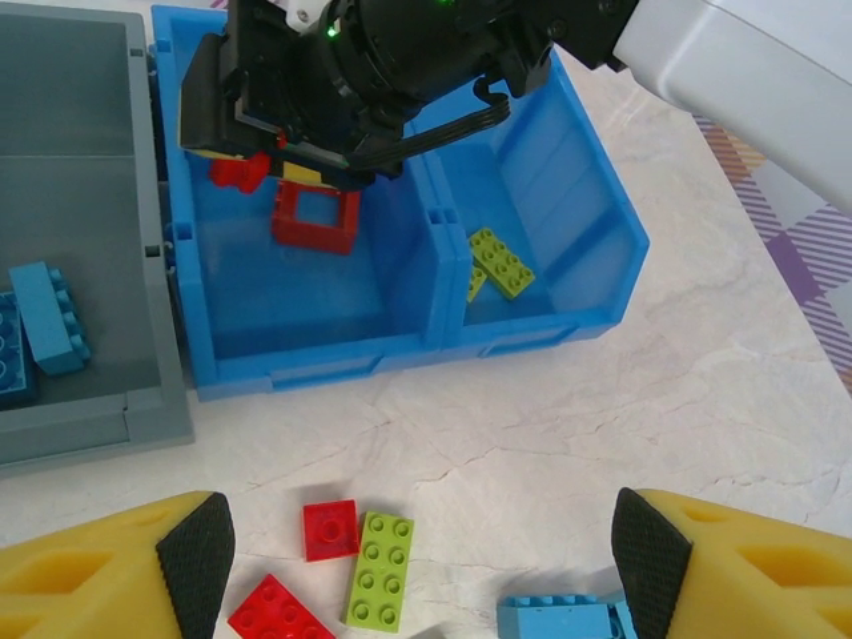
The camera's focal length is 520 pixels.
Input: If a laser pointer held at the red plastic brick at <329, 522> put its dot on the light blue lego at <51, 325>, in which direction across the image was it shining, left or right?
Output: Left.
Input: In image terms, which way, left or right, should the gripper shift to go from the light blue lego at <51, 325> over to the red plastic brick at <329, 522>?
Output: Right.
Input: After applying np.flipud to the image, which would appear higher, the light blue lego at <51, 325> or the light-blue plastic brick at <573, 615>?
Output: The light-blue plastic brick.
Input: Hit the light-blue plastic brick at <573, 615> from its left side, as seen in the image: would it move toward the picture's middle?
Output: No.
